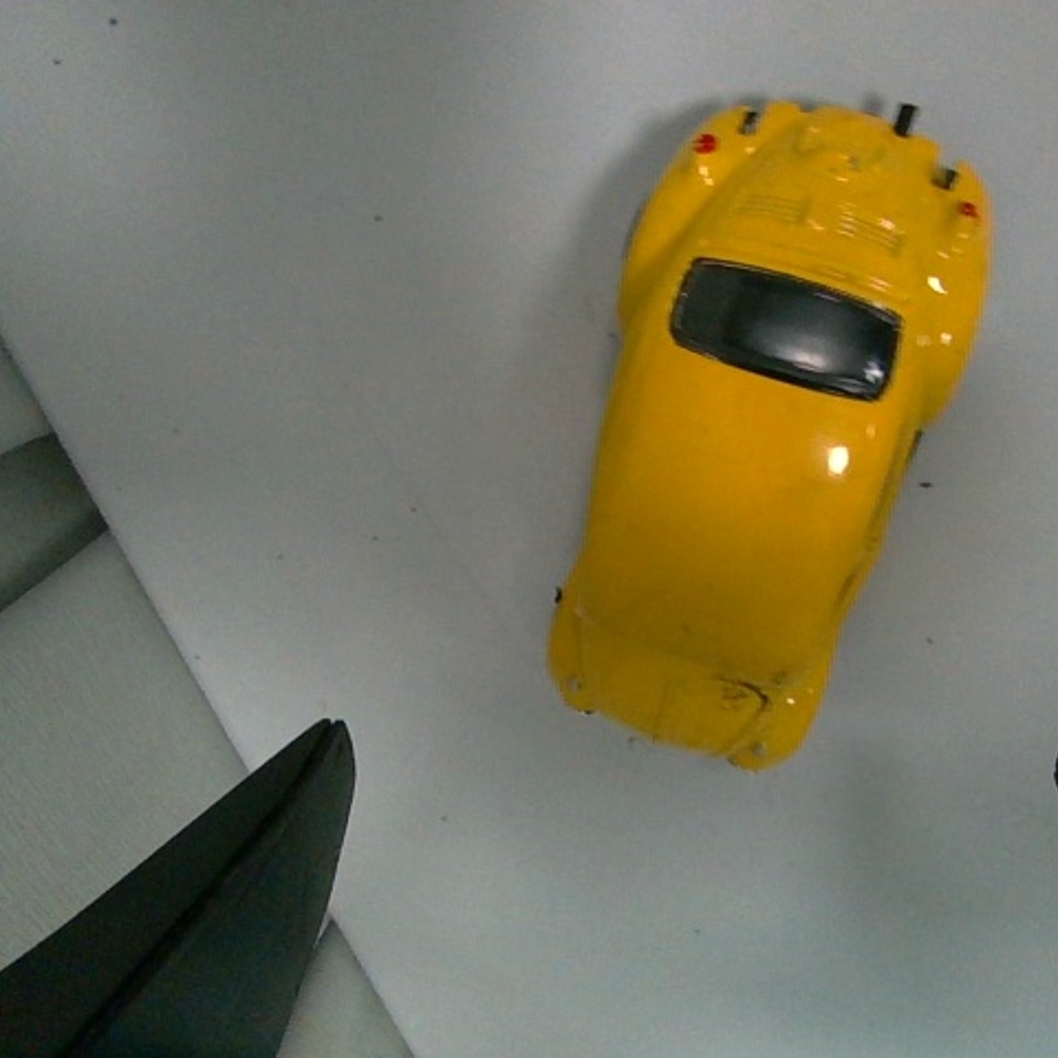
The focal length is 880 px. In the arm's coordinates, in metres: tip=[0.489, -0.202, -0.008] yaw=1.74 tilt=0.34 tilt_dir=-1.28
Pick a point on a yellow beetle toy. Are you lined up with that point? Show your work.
Yellow beetle toy: at (765, 441)
Going straight down, the gripper lands at: (722, 639)
Gap right in the picture: about 0.003 m
Gap up in the picture: about 0.027 m
Picture right, in the arm's axes = (cos(yaw), sin(yaw)) = (cos(1.74), sin(1.74)) = (-0.168, 0.986)
Picture up, in the arm's axes = (-sin(yaw), cos(yaw)) = (-0.986, -0.168)
Move = gap right * picture right + gap up * picture up = 0.003 * (-0.168, 0.986) + 0.027 * (-0.986, -0.168) = (-0.027, -0.002) m
New position = tip + move = (0.489, -0.202) + (-0.027, -0.002) = (0.462, -0.204) m
Length of the move = sqrt((-0.027)^2 + (-0.002)^2) = 0.027 m
Lined up (within 0.02 m)? 0.027 >= 0.02, so no
